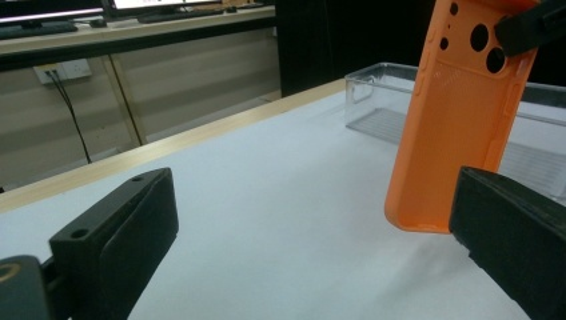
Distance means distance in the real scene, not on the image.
distance between point x=274, y=258 and point x=207, y=168 ... 16.1 cm
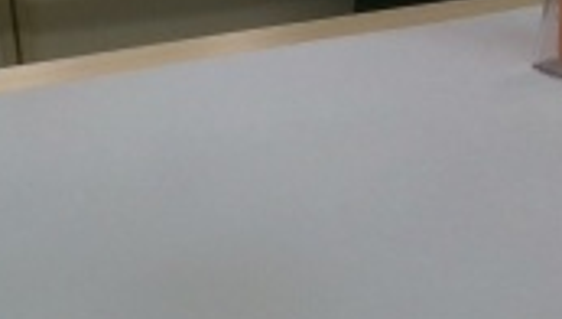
distance between point x=440, y=135 and point x=242, y=304 ... 18.5 cm
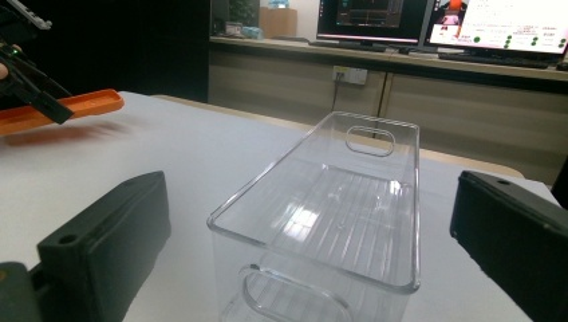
distance between point x=66, y=124 and point x=127, y=95 ... 20.4 cm
